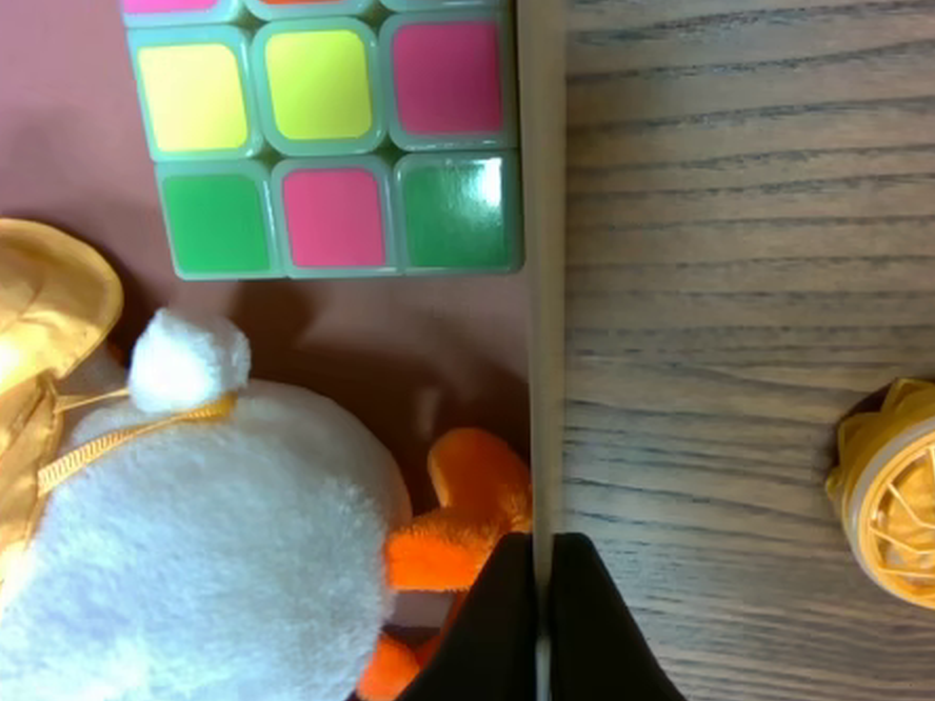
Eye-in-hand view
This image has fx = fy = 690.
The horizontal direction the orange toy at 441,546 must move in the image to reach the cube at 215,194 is left.
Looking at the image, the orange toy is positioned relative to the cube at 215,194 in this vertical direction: down.
